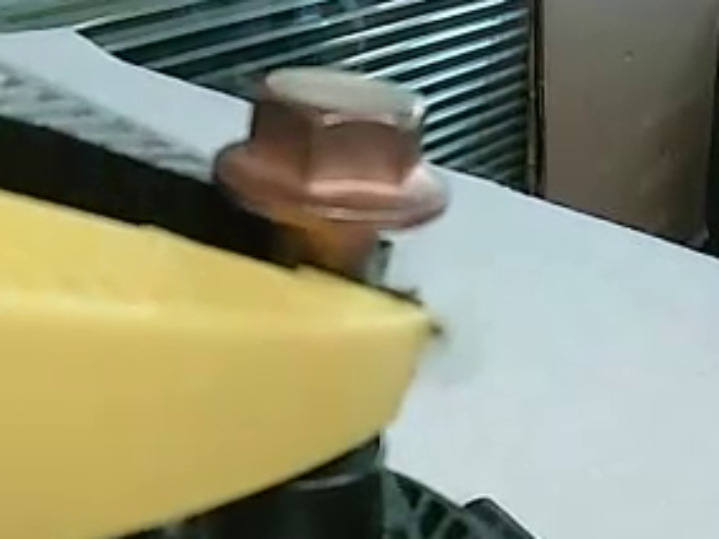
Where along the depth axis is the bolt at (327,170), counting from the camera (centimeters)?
9.2
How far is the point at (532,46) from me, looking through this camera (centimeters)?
121.9
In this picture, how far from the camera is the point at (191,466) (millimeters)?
74
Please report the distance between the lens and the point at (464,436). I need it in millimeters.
371
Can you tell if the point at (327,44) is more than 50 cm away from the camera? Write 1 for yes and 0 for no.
1
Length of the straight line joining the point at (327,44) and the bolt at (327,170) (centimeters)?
102.5
